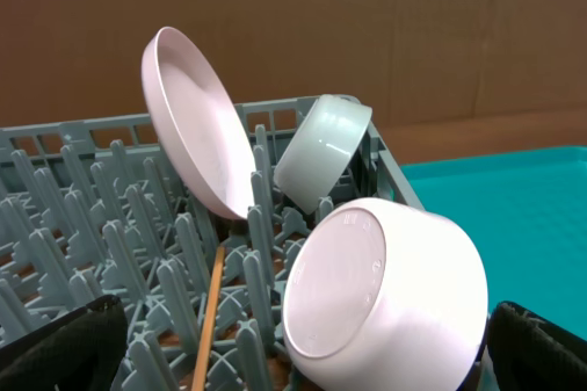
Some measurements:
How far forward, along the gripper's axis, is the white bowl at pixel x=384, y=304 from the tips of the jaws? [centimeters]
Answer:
about 5 cm
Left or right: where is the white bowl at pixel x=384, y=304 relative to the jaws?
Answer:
right
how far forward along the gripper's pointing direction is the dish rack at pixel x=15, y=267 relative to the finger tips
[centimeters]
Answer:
about 21 cm
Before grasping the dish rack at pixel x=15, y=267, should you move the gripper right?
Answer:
no
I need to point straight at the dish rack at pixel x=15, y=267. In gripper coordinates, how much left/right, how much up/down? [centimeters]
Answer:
left: 28 cm, down: 15 cm
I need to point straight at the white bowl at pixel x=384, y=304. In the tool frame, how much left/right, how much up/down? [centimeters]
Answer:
right: 3 cm, down: 4 cm
